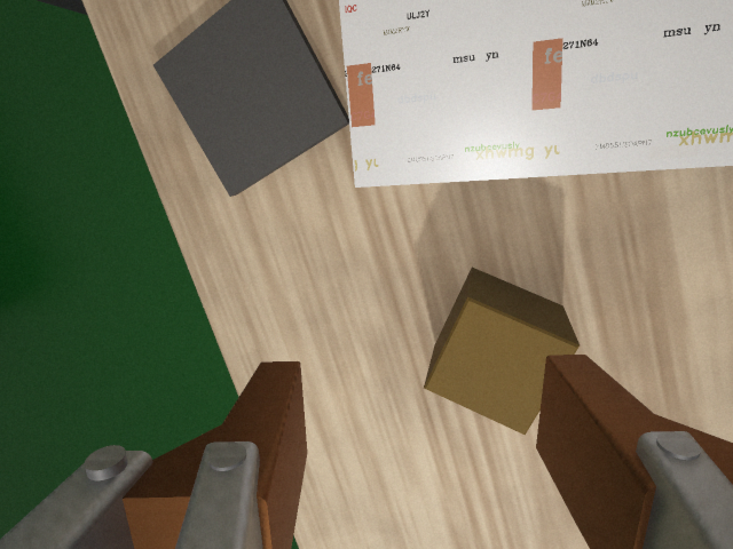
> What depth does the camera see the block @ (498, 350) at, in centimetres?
The depth of the block @ (498, 350) is 18.1 cm.
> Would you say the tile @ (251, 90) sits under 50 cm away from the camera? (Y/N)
Y
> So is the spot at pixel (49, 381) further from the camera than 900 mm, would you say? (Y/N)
Y
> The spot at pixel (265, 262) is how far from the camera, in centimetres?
In camera coordinates, the spot at pixel (265, 262) has a depth of 24.7 cm.
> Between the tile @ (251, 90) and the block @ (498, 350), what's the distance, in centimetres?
The block @ (498, 350) lies at a distance from the tile @ (251, 90) of about 15.9 cm.
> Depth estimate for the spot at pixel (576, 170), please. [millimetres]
The spot at pixel (576, 170) sits 169 mm from the camera.
